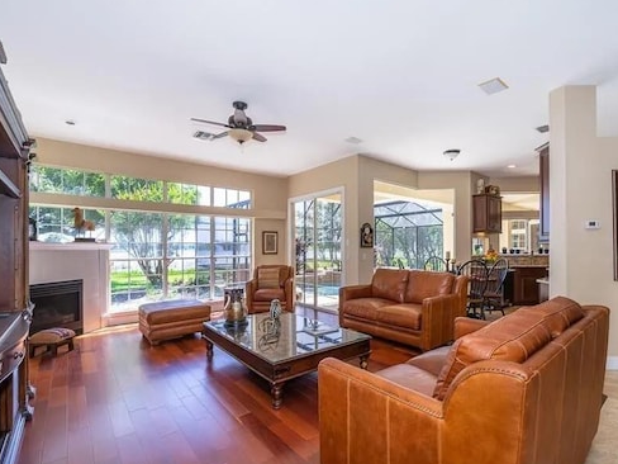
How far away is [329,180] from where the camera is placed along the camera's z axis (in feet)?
20.4

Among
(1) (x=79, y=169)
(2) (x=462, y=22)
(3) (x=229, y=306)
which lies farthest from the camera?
(1) (x=79, y=169)

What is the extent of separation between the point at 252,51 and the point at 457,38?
160 centimetres

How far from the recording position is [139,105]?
3916 millimetres

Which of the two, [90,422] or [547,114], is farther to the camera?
[547,114]

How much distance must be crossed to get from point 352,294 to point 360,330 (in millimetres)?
565

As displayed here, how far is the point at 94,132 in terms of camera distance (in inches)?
192

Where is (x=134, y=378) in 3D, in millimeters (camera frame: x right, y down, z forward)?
(-1626, 1390, 3205)

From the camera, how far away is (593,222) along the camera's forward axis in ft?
9.65

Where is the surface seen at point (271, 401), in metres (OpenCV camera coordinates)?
(-0.29, 1.36, 2.62)

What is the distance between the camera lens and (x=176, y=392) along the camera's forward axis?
113 inches

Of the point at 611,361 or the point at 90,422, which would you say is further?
the point at 611,361

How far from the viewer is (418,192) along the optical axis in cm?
716

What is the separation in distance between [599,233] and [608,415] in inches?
65.4

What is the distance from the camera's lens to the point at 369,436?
1.36 meters

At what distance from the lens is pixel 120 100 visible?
381 centimetres

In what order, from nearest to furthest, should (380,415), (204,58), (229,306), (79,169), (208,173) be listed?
(380,415), (204,58), (229,306), (79,169), (208,173)

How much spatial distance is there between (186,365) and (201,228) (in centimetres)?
354

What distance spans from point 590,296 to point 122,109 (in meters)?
5.40

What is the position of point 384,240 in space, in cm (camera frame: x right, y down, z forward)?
(247, 28, 1033)

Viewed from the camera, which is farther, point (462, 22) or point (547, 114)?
point (547, 114)

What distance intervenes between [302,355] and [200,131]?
3396 mm

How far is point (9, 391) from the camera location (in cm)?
215
